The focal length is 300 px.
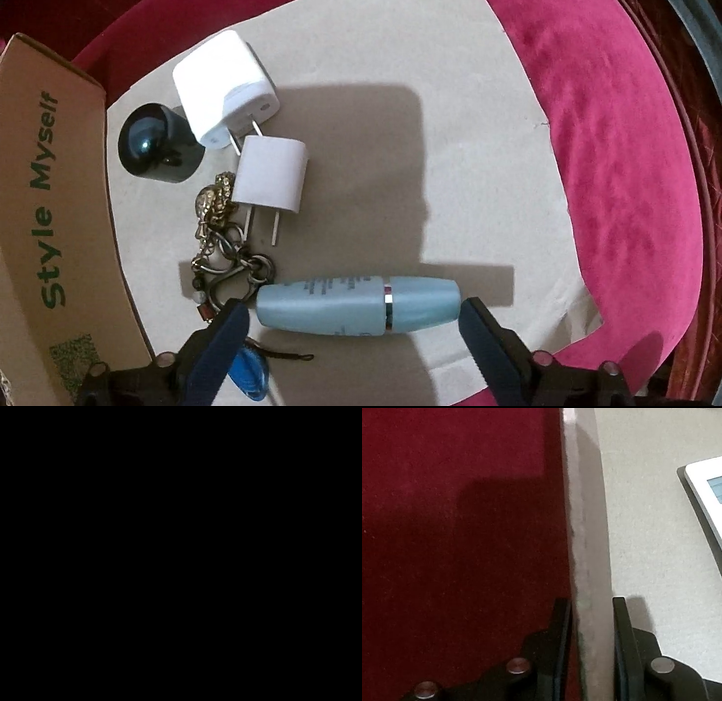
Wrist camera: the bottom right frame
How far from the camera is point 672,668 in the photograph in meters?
0.074

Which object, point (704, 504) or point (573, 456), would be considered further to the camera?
point (704, 504)

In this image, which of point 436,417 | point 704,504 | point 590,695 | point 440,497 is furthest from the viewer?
point 436,417

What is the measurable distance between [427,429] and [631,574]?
196 millimetres

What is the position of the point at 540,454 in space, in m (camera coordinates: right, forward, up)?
(-0.002, 0.202, 0.068)

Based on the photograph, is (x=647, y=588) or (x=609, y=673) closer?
(x=609, y=673)

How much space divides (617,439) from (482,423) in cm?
10.5

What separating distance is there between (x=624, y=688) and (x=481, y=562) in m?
0.128

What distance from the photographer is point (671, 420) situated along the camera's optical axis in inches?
7.61

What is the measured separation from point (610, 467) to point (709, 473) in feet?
0.214

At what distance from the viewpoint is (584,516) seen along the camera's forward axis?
0.071m

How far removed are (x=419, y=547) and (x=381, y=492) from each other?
0.213 ft

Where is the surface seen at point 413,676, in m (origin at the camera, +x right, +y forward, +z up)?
(-0.083, 0.169, -0.077)

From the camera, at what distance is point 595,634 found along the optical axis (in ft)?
0.218

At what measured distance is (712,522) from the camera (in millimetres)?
156

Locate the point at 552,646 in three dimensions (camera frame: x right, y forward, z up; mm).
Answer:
(3, 88, -28)

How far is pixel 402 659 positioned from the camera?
17.3cm

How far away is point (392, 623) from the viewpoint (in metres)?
0.180

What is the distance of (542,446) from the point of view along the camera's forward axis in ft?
0.669

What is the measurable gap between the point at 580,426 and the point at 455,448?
0.527 feet

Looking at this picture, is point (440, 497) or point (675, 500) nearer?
point (675, 500)

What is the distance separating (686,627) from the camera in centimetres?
15.8

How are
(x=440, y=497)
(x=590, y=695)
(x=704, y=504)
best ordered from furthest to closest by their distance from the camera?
(x=440, y=497)
(x=704, y=504)
(x=590, y=695)
